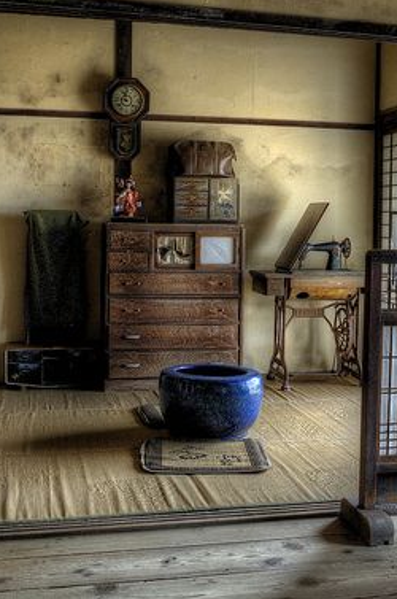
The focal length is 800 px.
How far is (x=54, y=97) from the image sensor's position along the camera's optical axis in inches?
258

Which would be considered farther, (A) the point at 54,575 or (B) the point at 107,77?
(B) the point at 107,77

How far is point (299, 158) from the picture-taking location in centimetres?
694

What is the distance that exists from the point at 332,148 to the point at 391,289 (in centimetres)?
379

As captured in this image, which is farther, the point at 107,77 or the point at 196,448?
the point at 107,77

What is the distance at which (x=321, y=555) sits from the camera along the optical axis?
3.18 metres

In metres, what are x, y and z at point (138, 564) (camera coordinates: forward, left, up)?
(3.10, 0.22, -1.01)

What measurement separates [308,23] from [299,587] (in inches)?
91.5

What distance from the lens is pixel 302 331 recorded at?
23.2ft

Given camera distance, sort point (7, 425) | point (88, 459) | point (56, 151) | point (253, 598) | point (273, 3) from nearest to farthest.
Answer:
point (253, 598), point (273, 3), point (88, 459), point (7, 425), point (56, 151)

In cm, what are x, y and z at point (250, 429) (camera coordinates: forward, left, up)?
(519, -34, -84)

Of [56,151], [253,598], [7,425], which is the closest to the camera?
[253,598]

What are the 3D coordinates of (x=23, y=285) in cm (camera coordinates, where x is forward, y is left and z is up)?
(670, 144, 12)

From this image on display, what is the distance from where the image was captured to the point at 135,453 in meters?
4.53

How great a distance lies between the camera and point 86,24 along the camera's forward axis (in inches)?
257

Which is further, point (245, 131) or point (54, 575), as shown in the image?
point (245, 131)

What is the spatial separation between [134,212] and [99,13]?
3125 mm

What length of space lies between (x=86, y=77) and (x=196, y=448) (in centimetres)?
346

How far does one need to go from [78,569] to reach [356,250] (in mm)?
4731

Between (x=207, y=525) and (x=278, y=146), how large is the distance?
4168 millimetres

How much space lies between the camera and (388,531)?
3.30 m

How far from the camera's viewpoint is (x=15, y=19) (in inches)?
253

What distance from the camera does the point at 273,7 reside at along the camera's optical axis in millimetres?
3418
